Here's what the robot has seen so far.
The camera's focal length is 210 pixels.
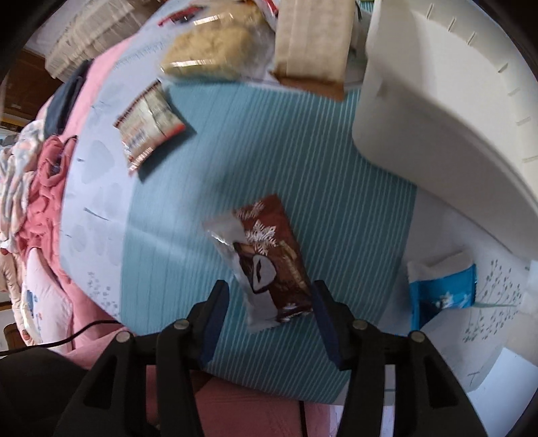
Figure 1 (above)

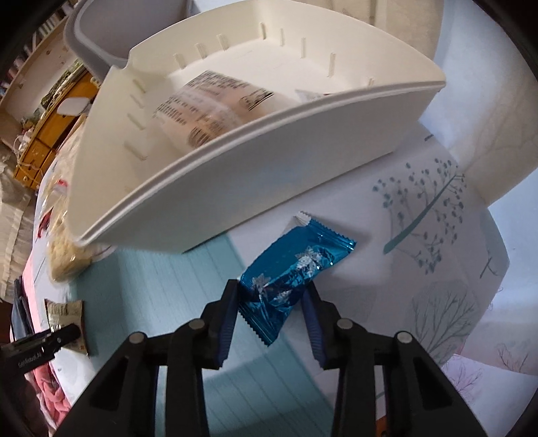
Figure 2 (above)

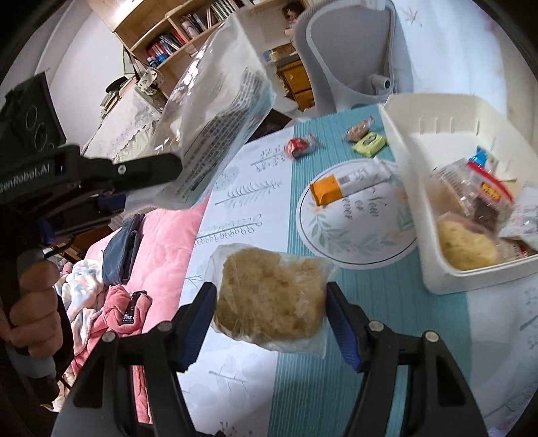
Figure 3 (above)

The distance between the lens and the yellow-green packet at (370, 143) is 31 cm.
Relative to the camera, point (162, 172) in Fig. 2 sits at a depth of 6 cm.
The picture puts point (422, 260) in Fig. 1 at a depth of 12 cm.
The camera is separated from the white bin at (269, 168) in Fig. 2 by 9 cm.
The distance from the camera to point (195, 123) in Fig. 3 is 10 cm.
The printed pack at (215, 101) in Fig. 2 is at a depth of 13 cm.
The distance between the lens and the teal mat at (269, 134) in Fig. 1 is 14 cm.
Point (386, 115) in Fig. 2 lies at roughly 8 cm from the camera.
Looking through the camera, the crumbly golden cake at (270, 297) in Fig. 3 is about 10 cm away.
